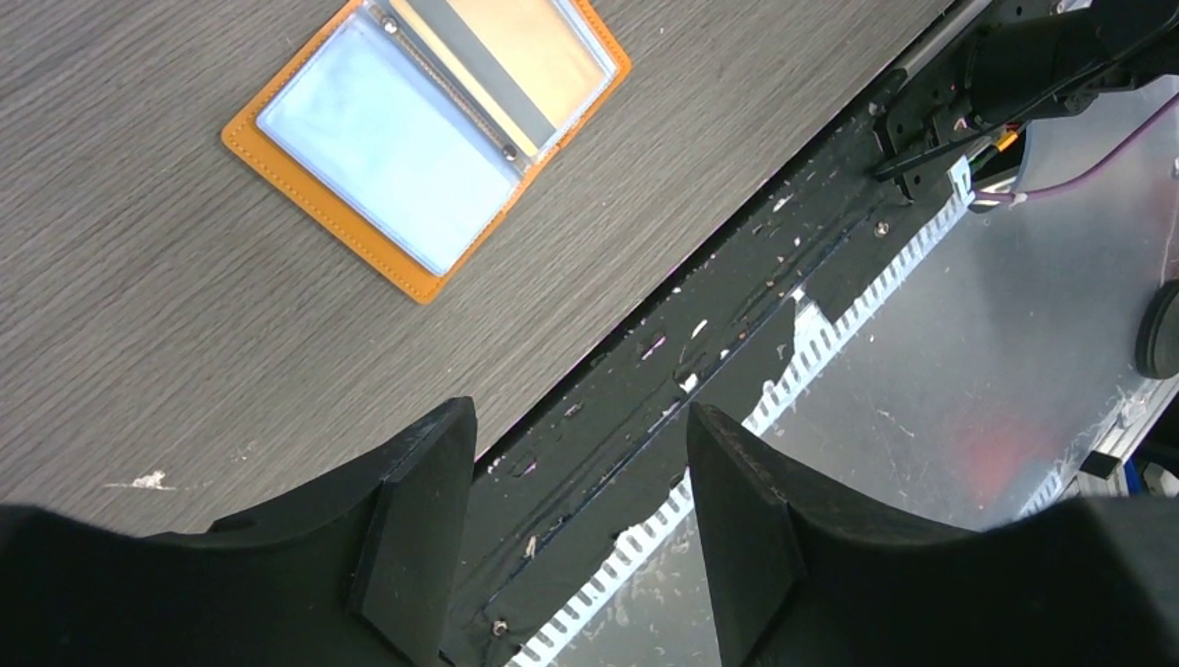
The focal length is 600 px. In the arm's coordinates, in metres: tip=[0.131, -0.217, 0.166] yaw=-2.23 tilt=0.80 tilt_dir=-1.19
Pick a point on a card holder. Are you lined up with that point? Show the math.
Card holder: at (403, 128)
Where the gripper would land, going straight down: (429, 317)
Error right in the picture ~ -0.010 m
Error up in the picture ~ 0.083 m
Picture right, in the arm's axes = (cos(yaw), sin(yaw)) = (cos(-2.23), sin(-2.23)) = (-0.612, -0.790)
Picture up, in the arm's axes = (-sin(yaw), cos(yaw)) = (0.790, -0.612)
Move = error right * picture right + error up * picture up = -0.010 * (-0.612, -0.790) + 0.083 * (0.790, -0.612) = (0.072, -0.043) m
Target = tip + move = (0.131, -0.217) + (0.072, -0.043) = (0.203, -0.260) m
Length of the move = sqrt(0.072**2 + (-0.043)**2) = 0.084 m
Lined up (within 0.02 m)? 0.084 >= 0.02, so no
